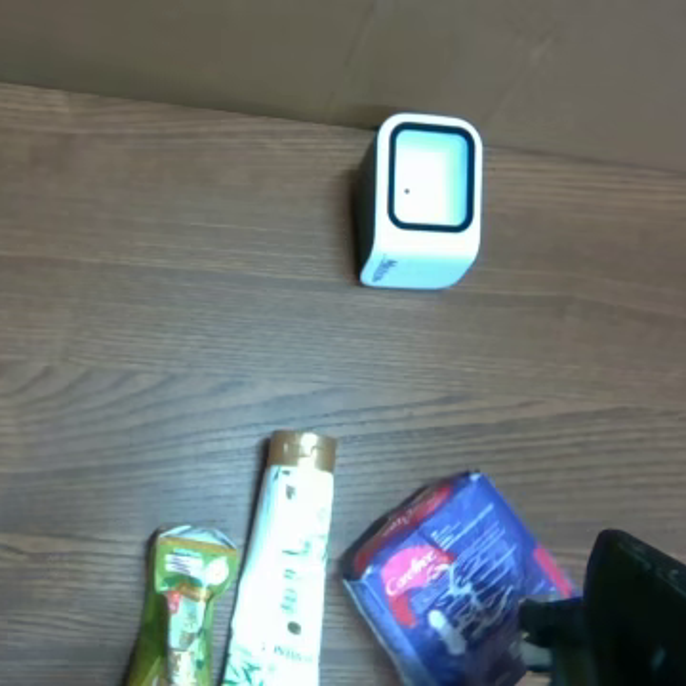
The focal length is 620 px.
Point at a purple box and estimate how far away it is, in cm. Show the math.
Position in the image: (448, 561)
Edges: (386, 647), (532, 537)
Apparent span = sqrt((532 - 386)^2 + (647 - 537)^2) = 183 px
Actual span ≈ 12.5 cm
Depth = focal length * actual span / apparent span = 620 * 12.5 / 183 = 42.3 cm
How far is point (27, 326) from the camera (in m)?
0.478
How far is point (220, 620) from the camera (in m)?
0.434
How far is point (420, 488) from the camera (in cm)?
48.9
